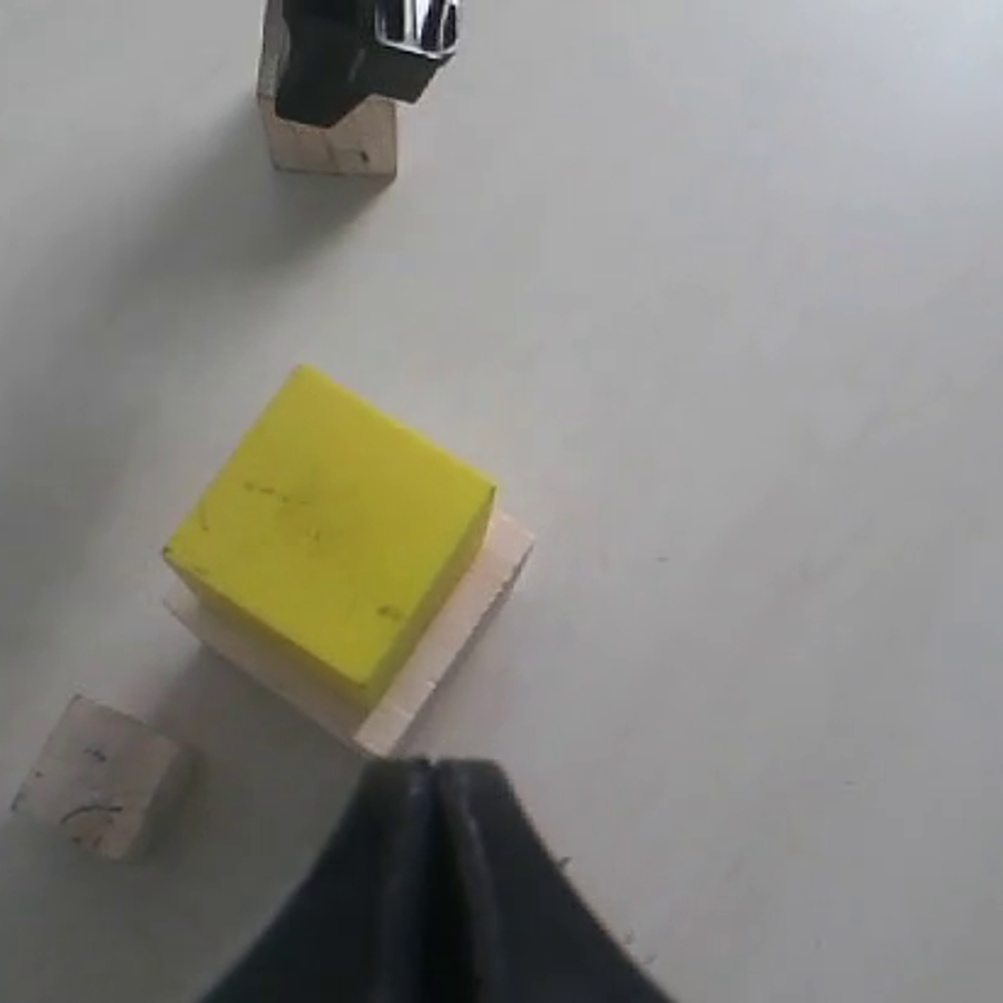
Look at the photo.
Operator: How wide must the gripper open to fit around the smallest cube near column 103, row 780?
Robot: The smallest cube near column 103, row 780: about 4.1 centimeters.
Operator: Which is at a greater distance from the camera, the smallest cube near column 103, row 780 or the yellow cube near column 334, row 534?
Robot: The smallest cube lies farther out.
